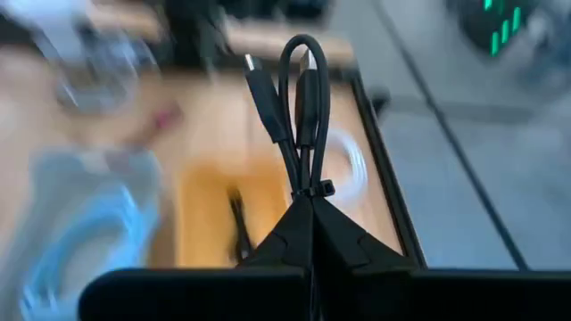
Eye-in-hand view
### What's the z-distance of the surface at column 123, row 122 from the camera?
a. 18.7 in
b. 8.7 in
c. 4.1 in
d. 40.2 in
a.

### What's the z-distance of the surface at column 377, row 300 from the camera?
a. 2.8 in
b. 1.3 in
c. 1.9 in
c.

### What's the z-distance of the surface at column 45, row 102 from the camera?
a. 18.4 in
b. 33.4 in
a.

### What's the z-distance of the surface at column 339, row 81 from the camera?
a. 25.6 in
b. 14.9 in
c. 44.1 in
a.

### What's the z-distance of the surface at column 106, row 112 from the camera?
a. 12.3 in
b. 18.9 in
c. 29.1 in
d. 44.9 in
b.

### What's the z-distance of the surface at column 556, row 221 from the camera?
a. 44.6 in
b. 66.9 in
b.

